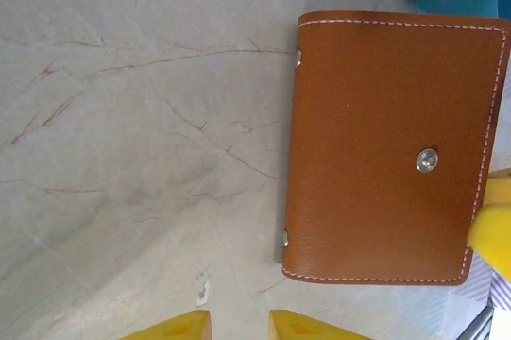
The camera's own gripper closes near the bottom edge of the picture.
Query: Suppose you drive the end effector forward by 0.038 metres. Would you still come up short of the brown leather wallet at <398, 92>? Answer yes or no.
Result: Yes
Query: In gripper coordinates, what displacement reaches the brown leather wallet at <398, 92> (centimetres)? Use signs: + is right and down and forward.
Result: 5.9, -4.5, 7.0
